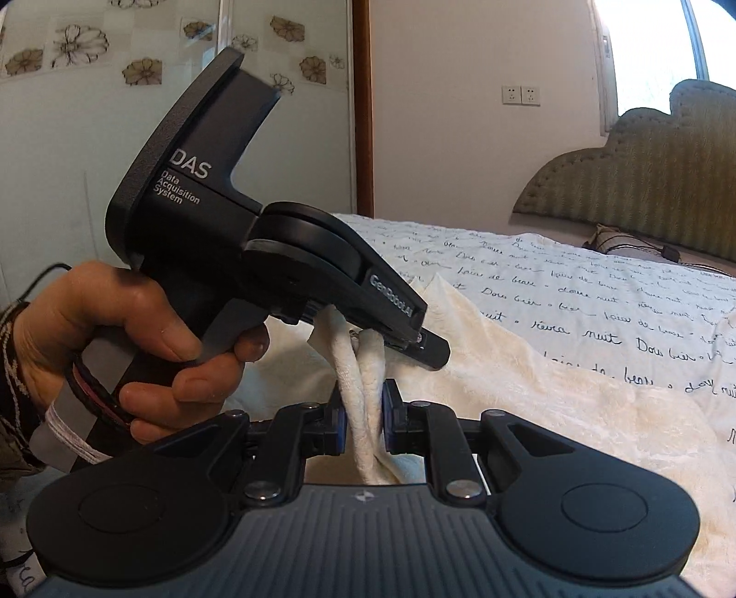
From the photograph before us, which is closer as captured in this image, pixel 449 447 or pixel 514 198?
pixel 449 447

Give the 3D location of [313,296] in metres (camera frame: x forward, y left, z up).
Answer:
(0.144, 0.022, 0.005)

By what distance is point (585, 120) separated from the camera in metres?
1.102

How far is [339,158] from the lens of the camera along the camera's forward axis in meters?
1.583

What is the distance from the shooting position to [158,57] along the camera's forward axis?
26.61 inches

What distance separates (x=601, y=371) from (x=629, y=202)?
4.350 ft

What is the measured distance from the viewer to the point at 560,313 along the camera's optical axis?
0.376 m

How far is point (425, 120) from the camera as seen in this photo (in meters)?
1.500

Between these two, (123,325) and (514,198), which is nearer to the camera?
(123,325)

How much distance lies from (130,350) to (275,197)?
127.2cm

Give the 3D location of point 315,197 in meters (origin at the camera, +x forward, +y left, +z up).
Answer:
(1.508, 0.223, 0.511)

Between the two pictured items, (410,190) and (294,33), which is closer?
(294,33)

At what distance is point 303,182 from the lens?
55.77 inches

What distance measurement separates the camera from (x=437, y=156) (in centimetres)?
153.9

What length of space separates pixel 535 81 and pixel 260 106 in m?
1.607

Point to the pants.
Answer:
(552, 405)

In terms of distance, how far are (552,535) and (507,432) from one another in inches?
1.39

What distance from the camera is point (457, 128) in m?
1.432
